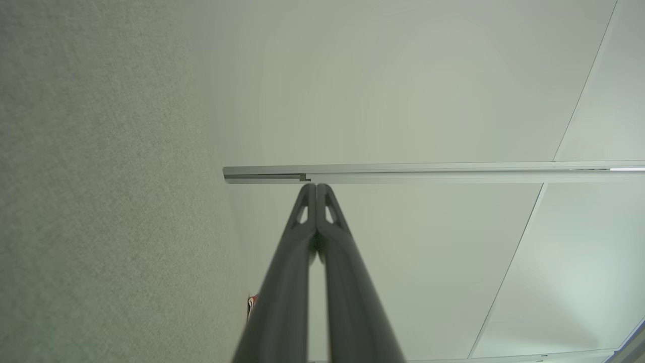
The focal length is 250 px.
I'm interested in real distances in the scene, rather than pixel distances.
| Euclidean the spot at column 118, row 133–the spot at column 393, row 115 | 60.9cm. |
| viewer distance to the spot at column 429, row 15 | 56.8cm. |
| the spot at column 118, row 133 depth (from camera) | 19.1cm. |
